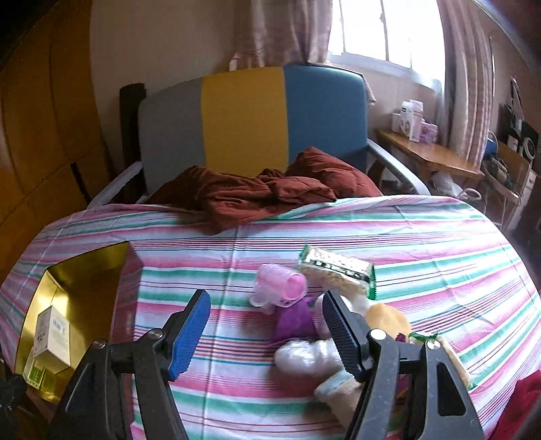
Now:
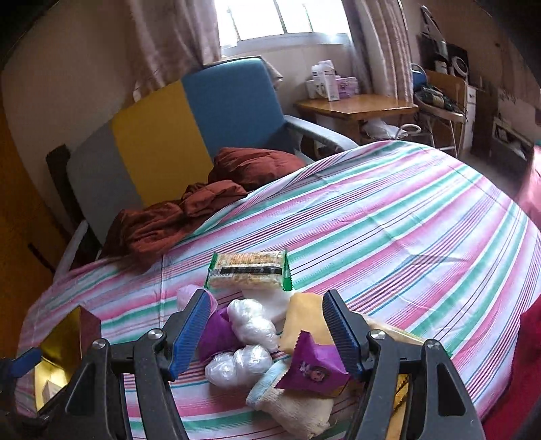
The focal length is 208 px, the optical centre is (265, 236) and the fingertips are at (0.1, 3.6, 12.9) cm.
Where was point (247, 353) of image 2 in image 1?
[332, 345]
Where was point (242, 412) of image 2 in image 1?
[299, 402]
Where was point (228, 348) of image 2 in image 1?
[304, 337]
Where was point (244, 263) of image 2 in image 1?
[336, 262]
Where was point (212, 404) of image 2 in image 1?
[268, 389]
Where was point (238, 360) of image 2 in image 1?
[322, 350]
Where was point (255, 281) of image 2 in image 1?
[345, 282]
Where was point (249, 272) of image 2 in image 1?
[341, 272]
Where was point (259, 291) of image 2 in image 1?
[344, 292]
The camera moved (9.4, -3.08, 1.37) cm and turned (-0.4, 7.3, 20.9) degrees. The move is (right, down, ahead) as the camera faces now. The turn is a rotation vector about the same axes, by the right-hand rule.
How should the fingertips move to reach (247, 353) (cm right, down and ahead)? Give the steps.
Same point in image 1: (332, 345)
Lens distortion: too large to triangulate
Estimated depth ≈ 17.2 cm
Right of the camera ≈ -1.7 cm
Down from the camera ≈ 10.9 cm
From the fingertips = (right, down, depth) - fingertips = (-1.7, 10.9, 17.2) - (0.1, 3.6, 12.9) = (-1.8, 7.3, 4.3) cm
Between the fingers? no
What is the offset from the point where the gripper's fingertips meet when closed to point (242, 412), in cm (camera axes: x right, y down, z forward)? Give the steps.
Same point in image 1: (299, 402)
Lens distortion: too large to triangulate
Estimated depth ≈ 15.5 cm
Right of the camera ≈ -2.3 cm
Down from the camera ≈ 17.9 cm
From the fingertips = (right, down, depth) - fingertips = (-2.3, 17.9, 15.5) - (0.1, 3.6, 12.9) = (-2.4, 14.3, 2.6) cm
Between the fingers? no
